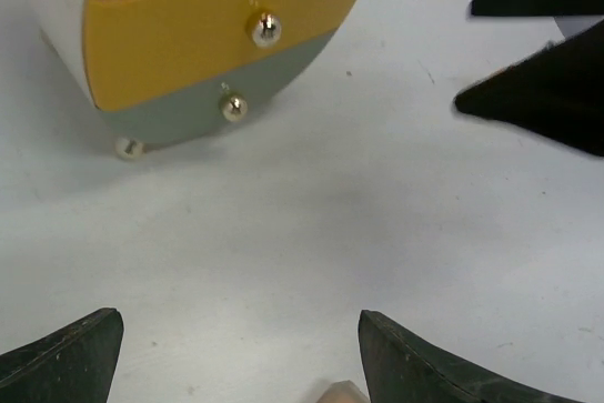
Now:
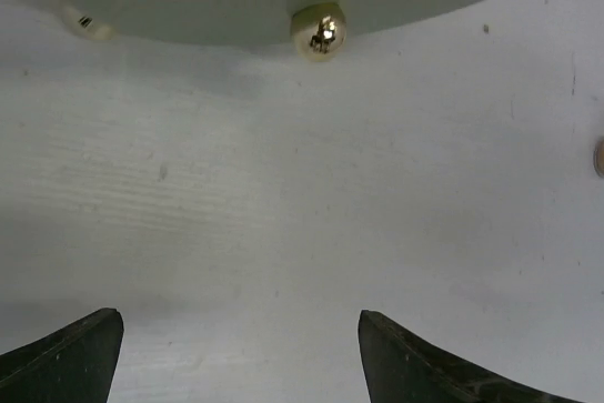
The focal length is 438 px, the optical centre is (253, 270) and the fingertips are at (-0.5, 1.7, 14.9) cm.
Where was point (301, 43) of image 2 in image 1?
[227, 114]
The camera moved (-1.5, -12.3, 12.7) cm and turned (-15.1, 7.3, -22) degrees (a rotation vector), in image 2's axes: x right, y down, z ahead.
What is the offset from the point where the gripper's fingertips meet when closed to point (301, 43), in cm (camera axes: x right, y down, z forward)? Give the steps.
Match in image 1: (227, 114)
Lens distortion: small
Corrected for the turn = (227, 114) rotated by (15.1, -7.3, 22) degrees = (258, -42)
Disparity in y = -42 - 43 = -85 px
Pixels from centre = -42 - 270 = -312 px
Depth = (focal length · move down - pixels from centre · move ahead) / disparity = (438 · (-12.3) - (-312) · 12.7) / (-85) = (-5387.4 - (-3962.4)) / (-85) = -1425 / (-85) = 16.8 cm
Right of the camera = (x - centre x) · depth / focal length = (301 - 253) · 16.8 / 438 = 1.8 cm
Down from the camera = (y - centre y) · depth / focal length = (43 - 270) · 16.8 / 438 = -8.7 cm
From the fingertips = (right, down, depth) - fingertips = (1.8, -8.7, 16.8) - (-0.5, 1.7, 14.9) = (2.3, -10.4, 1.9) cm
Is that point where the fingertips would close? no
